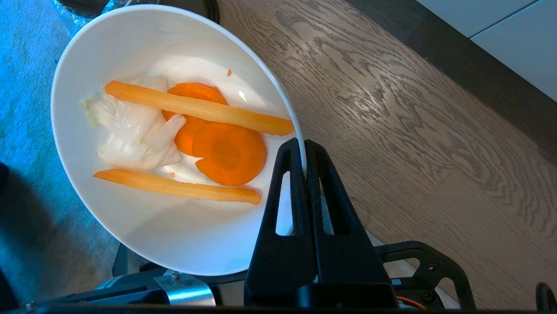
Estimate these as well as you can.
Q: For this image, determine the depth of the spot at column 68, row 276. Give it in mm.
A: It's about 943 millimeters away.
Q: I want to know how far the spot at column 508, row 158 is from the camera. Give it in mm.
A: 686 millimeters, roughly.
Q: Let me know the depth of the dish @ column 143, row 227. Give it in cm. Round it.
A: Approximately 15 centimeters.
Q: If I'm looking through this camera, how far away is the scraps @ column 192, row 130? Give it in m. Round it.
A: Its depth is about 0.15 meters.
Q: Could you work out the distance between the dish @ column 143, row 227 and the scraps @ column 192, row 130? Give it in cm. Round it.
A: I get 6 centimeters.
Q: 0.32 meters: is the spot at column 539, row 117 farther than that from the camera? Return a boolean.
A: True
